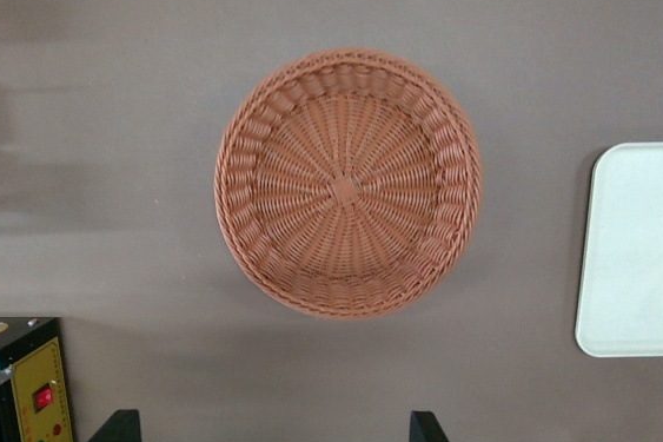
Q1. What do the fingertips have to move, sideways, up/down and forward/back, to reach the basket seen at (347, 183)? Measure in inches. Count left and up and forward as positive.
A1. (-2.2, 3.6, 15.6)

